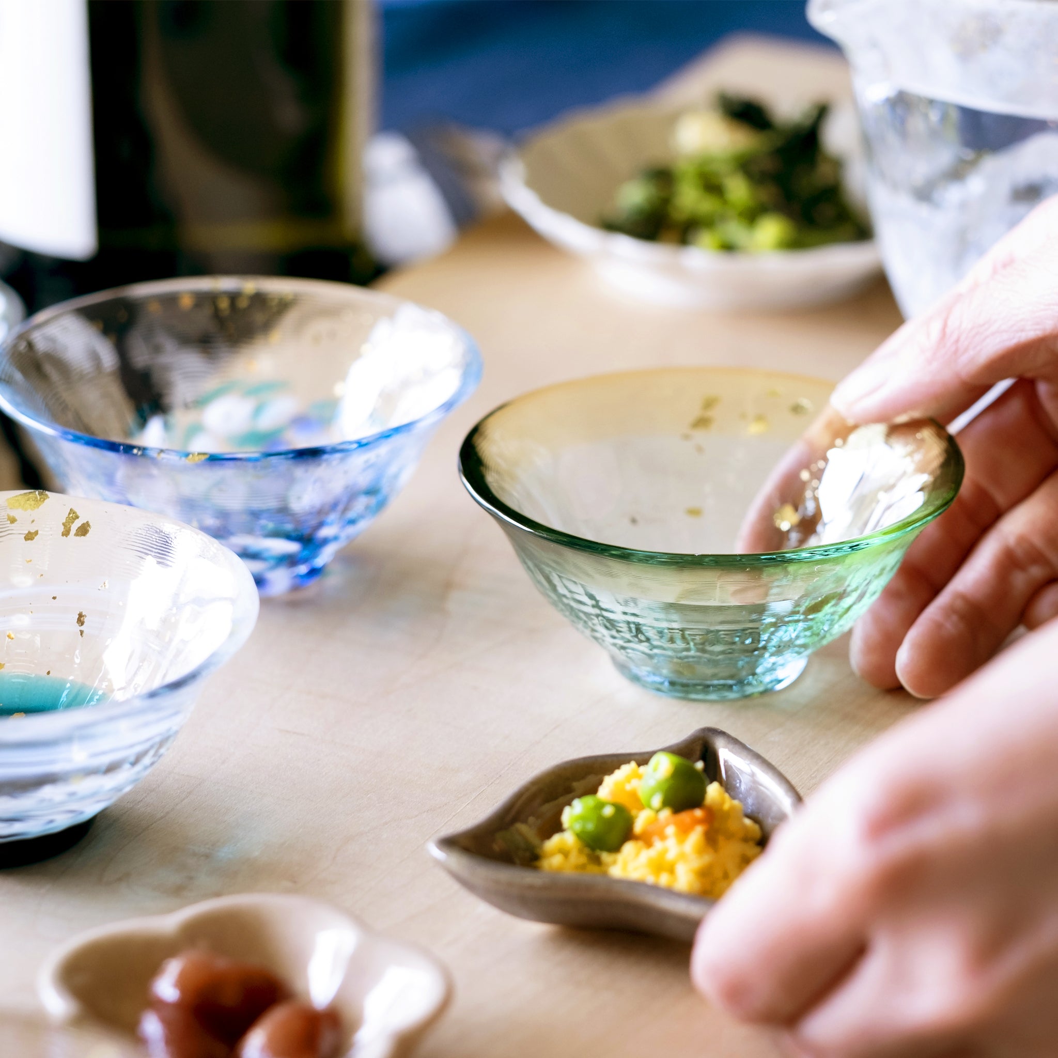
[request] Work out how far the gray ceramic dish at pixel (590, 893) is from the camera's viewpoint. No need to be exact.
[reply] 0.33m.
[request] Which is further off, the white serving plate at pixel (655, 268) or the yellow scrambled egg at pixel (666, 841)?
[reply] The white serving plate.
[request] Quick one: depth of the green vegetable on plate at pixel (740, 184)? No need to be exact.
[reply] 0.67m.
[request] Give me the difference in range between pixel (802, 283) and pixel (909, 866), the first being farther. No need to be exact.
[reply] 0.33m.
[request] Tell me the distance between the camera and the small side dish at pixel (600, 849). No need to be exact.
[reply] 0.34m.
[request] distance camera pixel (259, 738)
No need to be exact.
[reply] 0.39m.
